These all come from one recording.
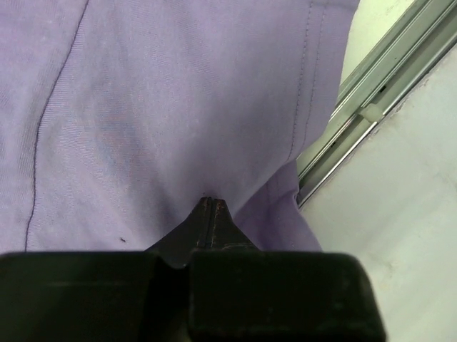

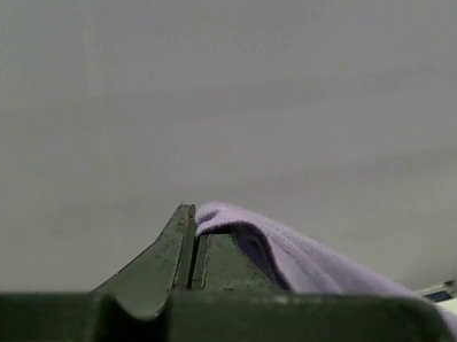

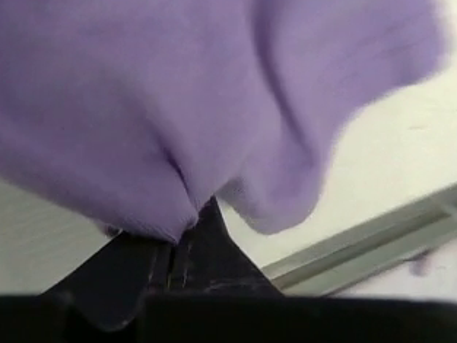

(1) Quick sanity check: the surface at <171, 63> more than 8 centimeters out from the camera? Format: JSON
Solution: {"answer": true}
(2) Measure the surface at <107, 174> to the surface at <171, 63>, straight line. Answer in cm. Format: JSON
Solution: {"answer_cm": 3.3}
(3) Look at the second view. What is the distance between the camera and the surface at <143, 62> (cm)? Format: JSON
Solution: {"answer_cm": 71.1}
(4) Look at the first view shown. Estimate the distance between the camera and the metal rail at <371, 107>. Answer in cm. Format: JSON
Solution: {"answer_cm": 14.0}
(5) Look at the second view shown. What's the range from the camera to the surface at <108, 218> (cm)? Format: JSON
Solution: {"answer_cm": 80.1}
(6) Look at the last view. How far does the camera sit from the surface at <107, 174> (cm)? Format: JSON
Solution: {"answer_cm": 14.5}
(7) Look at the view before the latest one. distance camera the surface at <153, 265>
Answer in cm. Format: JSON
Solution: {"answer_cm": 9.5}
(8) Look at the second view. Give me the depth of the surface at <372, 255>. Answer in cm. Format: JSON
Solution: {"answer_cm": 103.9}
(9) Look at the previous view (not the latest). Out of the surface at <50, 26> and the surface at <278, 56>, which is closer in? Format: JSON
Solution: {"answer": "surface at <50, 26>"}
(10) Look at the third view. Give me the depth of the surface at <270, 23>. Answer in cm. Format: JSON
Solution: {"answer_cm": 15.6}
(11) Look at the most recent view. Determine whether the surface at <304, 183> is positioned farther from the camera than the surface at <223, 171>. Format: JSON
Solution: {"answer": true}
